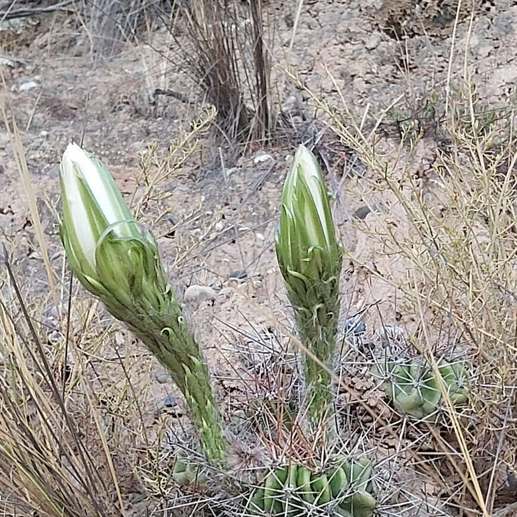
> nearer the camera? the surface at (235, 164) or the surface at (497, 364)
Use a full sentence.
From the camera's viewpoint, the closer of the surface at (235, 164) and the surface at (497, 364) is the surface at (497, 364).
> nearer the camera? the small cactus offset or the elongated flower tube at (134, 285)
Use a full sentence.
From the camera's viewpoint, the closer of the small cactus offset and the elongated flower tube at (134, 285) is the elongated flower tube.
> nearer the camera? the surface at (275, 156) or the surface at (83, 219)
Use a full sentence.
From the camera's viewpoint, the closer of the surface at (275, 156) and the surface at (83, 219) is the surface at (83, 219).
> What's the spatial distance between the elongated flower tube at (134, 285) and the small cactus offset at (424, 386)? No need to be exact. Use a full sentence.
The elongated flower tube at (134, 285) and the small cactus offset at (424, 386) are 24 centimeters apart.
